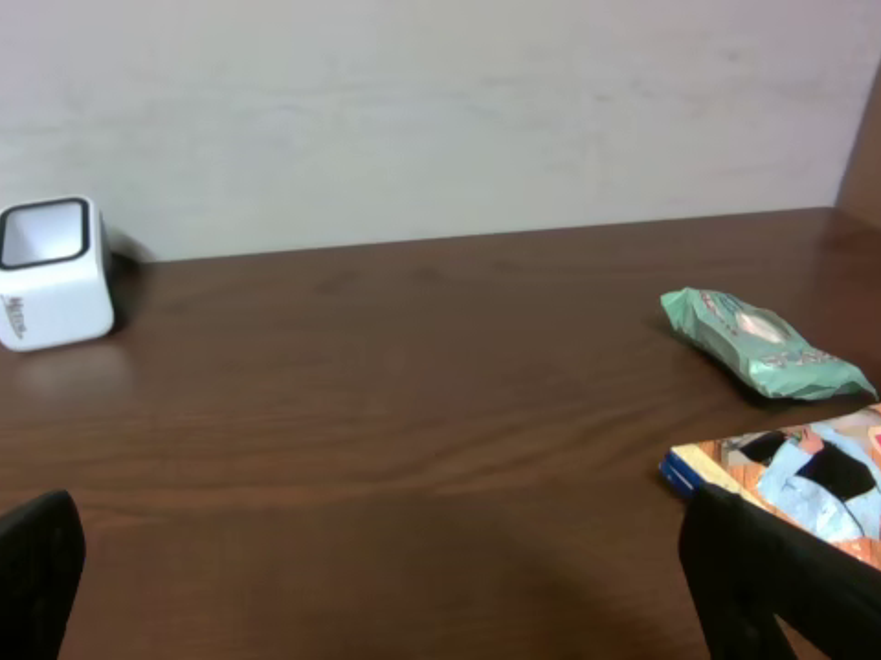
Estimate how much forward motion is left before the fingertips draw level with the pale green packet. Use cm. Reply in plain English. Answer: Still 28.6 cm.
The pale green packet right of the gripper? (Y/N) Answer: Y
